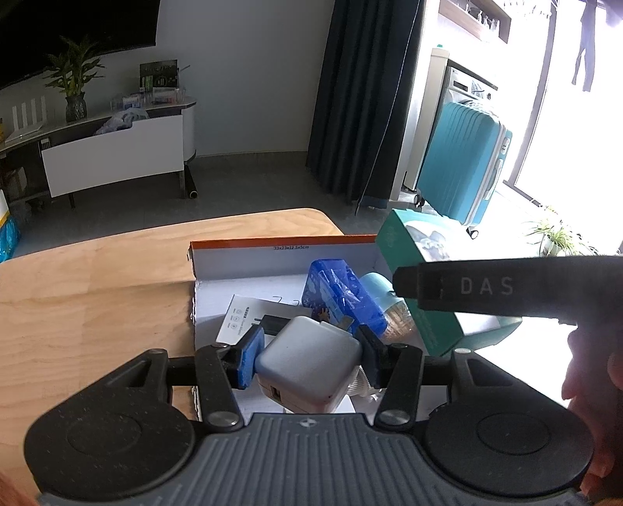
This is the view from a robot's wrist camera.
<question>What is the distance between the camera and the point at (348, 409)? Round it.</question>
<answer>0.20 m</answer>
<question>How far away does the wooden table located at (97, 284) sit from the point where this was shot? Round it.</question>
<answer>0.27 m</answer>
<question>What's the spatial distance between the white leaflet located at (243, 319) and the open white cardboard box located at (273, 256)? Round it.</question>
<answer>0.10 m</answer>
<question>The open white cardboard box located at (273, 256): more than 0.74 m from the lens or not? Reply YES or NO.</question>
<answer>NO</answer>
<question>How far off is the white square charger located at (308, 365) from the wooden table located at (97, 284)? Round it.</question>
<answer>0.29 m</answer>
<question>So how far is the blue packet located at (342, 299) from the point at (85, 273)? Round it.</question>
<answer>0.31 m</answer>
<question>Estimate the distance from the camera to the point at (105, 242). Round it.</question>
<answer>0.33 m</answer>
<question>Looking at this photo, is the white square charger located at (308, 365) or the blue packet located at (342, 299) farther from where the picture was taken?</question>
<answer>the blue packet</answer>
